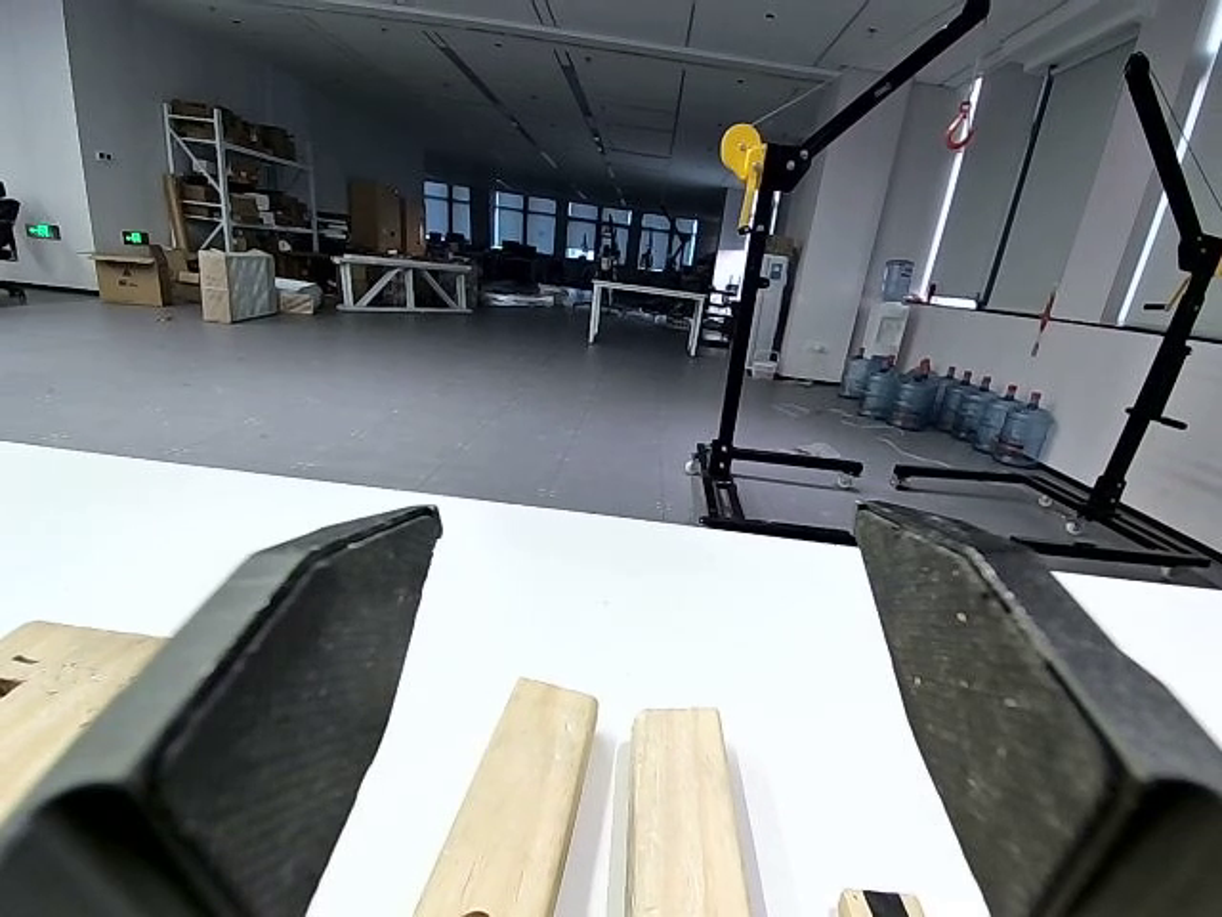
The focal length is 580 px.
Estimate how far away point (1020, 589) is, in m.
0.06
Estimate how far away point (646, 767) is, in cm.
21.8
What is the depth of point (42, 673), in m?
0.21
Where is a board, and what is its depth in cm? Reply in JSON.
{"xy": [503, 858], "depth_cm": 17.7}
